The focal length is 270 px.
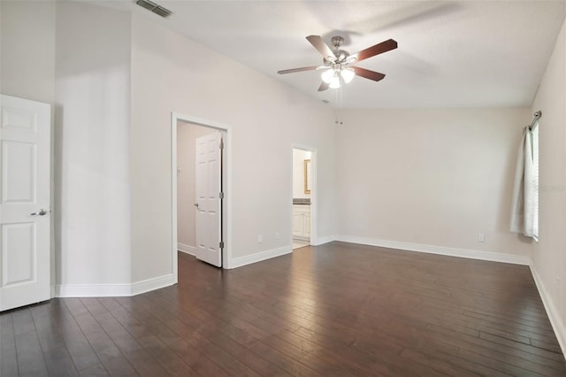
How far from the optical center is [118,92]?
10.1 ft

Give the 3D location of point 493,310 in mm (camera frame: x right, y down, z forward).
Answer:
(2130, 1233, 2789)

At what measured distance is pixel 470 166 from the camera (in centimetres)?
499

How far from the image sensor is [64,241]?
3021 mm

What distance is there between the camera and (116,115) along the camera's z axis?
10.2ft

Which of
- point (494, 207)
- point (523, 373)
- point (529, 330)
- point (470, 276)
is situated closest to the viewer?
point (523, 373)

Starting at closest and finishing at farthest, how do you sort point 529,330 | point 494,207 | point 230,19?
point 529,330 < point 230,19 < point 494,207

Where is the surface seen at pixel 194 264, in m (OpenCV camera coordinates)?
(-1.43, 1.22, 4.43)

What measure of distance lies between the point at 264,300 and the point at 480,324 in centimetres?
204

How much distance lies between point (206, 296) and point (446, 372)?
7.53 feet

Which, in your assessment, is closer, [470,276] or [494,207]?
[470,276]

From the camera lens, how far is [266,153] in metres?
4.74

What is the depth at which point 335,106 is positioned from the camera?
20.4 ft

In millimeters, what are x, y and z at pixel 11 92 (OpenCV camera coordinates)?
(-2727, -962, 2758)

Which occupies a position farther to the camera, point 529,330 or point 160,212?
point 160,212

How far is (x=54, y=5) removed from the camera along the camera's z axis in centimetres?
299

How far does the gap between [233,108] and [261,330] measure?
122 inches

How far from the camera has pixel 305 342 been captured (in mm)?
2143

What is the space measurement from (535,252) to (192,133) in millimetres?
5764

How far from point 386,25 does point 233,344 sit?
328 cm

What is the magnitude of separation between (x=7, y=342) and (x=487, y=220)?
639 cm

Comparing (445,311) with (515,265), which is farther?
(515,265)

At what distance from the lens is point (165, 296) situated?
305 cm
